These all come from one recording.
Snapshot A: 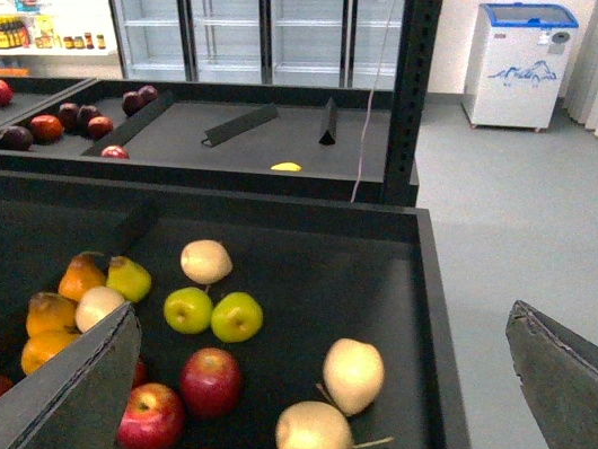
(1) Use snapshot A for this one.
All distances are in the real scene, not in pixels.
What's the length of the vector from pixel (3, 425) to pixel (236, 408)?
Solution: Approximately 22.3 inches.
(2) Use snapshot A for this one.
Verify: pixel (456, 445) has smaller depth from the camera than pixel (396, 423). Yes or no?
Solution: yes
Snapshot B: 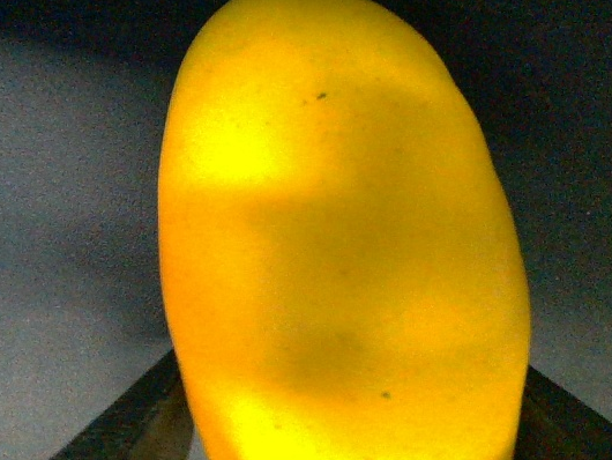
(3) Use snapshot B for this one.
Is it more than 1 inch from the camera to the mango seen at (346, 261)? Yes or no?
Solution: yes
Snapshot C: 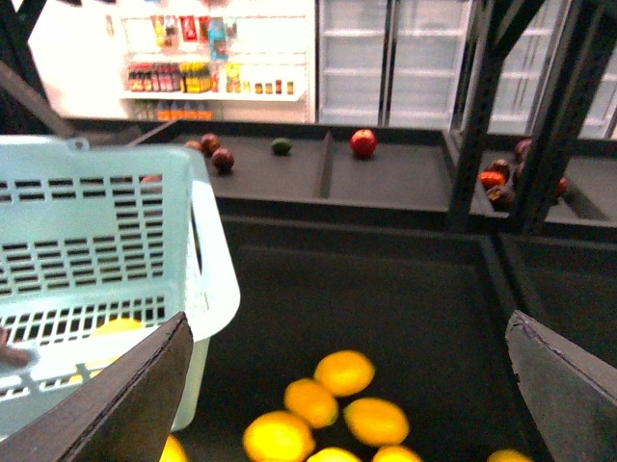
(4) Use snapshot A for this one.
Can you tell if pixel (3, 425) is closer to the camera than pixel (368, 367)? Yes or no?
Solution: yes
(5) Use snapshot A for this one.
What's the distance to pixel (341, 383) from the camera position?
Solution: Roughly 22.6 inches.
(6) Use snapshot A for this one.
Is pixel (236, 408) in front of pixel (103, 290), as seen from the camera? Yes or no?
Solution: yes
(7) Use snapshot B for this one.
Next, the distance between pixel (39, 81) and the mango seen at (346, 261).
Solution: Estimated: 2.8 inches.
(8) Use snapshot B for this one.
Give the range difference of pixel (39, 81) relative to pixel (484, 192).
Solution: 0.9 inches more distance.
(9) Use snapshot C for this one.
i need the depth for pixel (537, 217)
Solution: Roughly 32.9 inches.
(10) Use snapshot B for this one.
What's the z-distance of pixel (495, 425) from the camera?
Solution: The depth is 2.6 inches.
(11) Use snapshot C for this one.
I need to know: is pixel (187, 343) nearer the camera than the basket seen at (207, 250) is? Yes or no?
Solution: yes
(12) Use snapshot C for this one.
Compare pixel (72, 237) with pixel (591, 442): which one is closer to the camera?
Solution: Pixel (591, 442).
